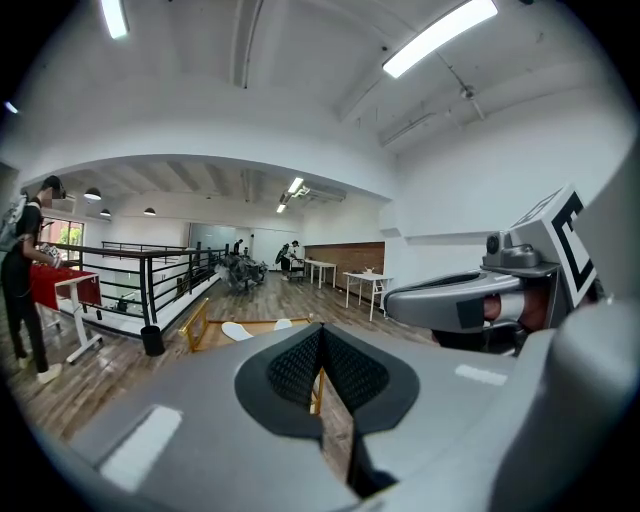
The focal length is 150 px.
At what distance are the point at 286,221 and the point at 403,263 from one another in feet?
16.662

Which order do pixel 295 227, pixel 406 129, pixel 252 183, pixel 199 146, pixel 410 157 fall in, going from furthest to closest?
pixel 295 227, pixel 252 183, pixel 410 157, pixel 406 129, pixel 199 146

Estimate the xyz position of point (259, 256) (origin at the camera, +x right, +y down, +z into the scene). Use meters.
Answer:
(-2.512, 0.200, 5.765)

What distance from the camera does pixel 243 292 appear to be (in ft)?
11.445

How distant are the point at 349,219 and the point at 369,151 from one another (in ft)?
6.596

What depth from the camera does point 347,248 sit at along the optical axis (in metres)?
4.255

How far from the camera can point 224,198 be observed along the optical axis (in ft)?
17.268

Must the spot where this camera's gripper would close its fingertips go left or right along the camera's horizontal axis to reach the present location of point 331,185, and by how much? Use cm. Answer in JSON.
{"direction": "right", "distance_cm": 12.7}

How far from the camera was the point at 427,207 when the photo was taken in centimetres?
201.8

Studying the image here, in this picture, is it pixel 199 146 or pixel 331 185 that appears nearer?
pixel 199 146

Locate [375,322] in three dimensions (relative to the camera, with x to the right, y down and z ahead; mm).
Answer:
(892, 1196, 2318)

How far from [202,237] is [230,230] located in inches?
47.95

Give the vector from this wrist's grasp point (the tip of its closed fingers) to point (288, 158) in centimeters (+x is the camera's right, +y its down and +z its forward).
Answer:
(-43.0, -121.6, 157.5)

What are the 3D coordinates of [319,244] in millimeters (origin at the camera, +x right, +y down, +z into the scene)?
(-108, -268, 5709)

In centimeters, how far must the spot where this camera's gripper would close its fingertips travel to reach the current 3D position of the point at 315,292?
415.0

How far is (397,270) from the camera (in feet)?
8.159

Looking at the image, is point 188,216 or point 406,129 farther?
point 188,216

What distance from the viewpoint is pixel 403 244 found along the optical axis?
96.33 inches

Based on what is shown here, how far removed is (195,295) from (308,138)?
353.4 cm

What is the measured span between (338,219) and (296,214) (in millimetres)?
2545

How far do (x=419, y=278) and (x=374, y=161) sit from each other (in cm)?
211.0

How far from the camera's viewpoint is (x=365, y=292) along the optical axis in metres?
3.473

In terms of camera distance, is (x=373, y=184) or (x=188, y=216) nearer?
(x=373, y=184)

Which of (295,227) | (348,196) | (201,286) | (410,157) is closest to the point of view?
(410,157)

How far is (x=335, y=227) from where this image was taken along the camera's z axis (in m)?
4.722

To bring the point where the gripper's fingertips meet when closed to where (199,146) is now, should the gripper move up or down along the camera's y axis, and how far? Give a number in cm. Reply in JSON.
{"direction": "up", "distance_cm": 126.8}

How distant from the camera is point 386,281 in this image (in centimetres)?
252.5
